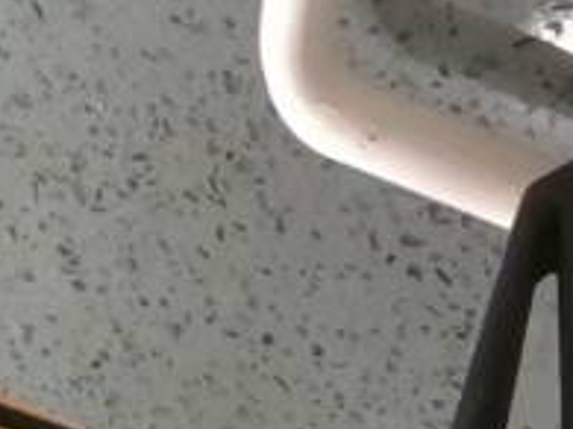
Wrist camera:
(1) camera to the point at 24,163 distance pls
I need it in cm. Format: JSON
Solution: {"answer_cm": 23.2}
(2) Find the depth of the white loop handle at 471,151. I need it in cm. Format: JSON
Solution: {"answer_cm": 14.4}
